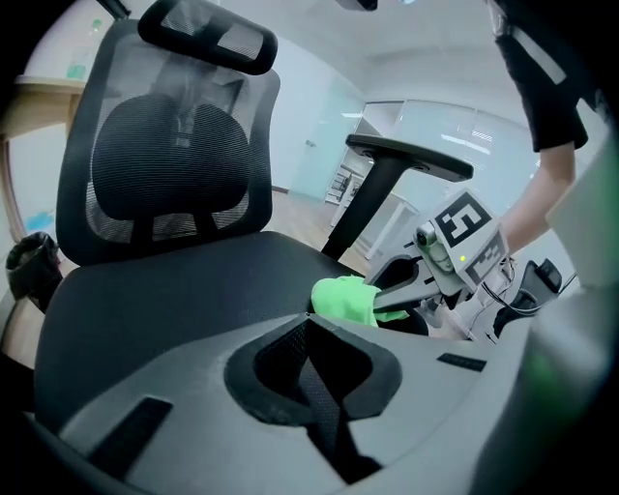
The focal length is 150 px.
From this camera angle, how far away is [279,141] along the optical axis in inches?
82.17

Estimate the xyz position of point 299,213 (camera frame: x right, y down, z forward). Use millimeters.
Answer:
(-141, -465, 2067)

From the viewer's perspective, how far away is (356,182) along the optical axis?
175.8 cm

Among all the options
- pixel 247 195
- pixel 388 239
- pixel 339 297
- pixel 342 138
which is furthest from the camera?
pixel 342 138

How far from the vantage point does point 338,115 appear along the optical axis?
2.159m

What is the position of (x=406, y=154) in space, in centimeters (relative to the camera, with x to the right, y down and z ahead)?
(16.5, -15.5, 19.8)

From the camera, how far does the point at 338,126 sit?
2.292 m

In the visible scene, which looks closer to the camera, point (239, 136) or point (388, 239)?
point (239, 136)

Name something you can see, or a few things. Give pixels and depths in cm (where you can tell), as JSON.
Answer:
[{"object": "cloth", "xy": [346, 299], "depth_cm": 17.3}, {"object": "armrest", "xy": [410, 160], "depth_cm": 20.6}, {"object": "mesh backrest", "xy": [173, 164]}, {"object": "dark seat", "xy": [173, 291]}]

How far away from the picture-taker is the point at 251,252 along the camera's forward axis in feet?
0.869

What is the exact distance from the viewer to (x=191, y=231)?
0.971ft

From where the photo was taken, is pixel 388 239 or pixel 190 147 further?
pixel 388 239

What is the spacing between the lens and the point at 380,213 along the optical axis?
1.945 metres

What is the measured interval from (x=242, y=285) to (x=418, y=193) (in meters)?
2.302

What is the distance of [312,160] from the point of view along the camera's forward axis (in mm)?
2516

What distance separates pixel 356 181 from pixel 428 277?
188.6 cm

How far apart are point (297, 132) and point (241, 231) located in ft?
8.321

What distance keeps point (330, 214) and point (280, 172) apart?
3.816 ft
